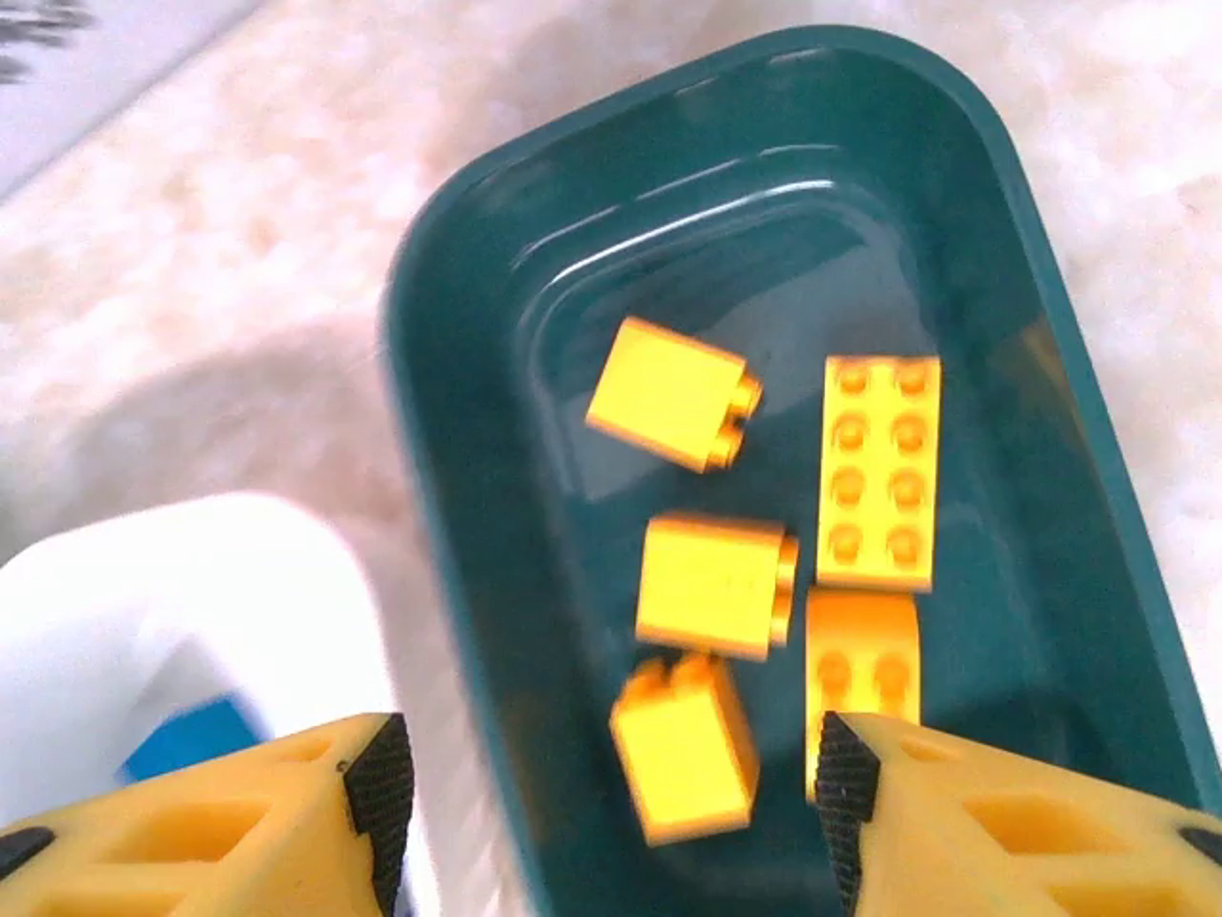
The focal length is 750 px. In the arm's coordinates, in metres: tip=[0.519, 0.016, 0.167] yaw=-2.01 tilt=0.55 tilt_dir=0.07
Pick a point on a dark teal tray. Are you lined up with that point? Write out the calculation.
Dark teal tray: at (804, 195)
Going straight down, the gripper lands at: (738, 598)
Offset right in the picture ≈ 0.019 m
Offset up in the picture ≈ 0.123 m
Picture right, in the arm's axes = (cos(yaw), sin(yaw)) = (cos(-2.01), sin(-2.01)) = (-0.425, -0.905)
Picture up, in the arm's axes = (-sin(yaw), cos(yaw)) = (0.905, -0.425)
Move = offset right × picture right + offset up × picture up = 0.019 × (-0.425, -0.905) + 0.123 × (0.905, -0.425) = (0.103, -0.069) m
Goal = tip + move = (0.519, 0.016) + (0.103, -0.069) = (0.622, -0.053) m
Distance to move = √(0.103² + (-0.069)²) = 0.124 m
Lined up (within 0.02 m)? 0.124 ≥ 0.02, so no
